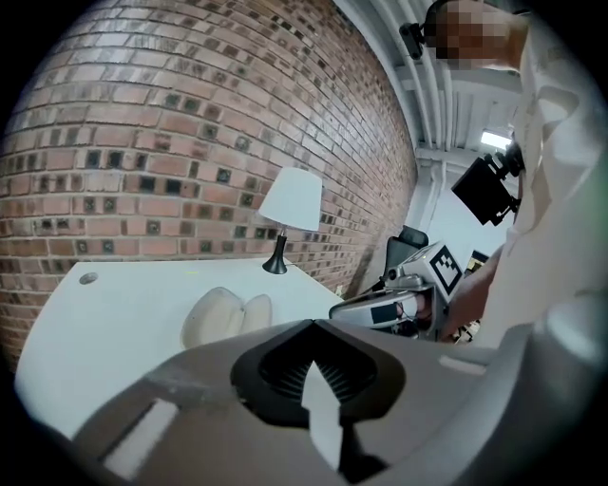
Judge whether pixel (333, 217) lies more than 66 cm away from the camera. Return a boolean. True
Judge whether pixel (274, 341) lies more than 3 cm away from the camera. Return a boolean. True
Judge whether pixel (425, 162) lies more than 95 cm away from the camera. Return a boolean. True
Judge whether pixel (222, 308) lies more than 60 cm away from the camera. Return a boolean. False
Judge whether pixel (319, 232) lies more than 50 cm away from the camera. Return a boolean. True
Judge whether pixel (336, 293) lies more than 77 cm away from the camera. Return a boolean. True
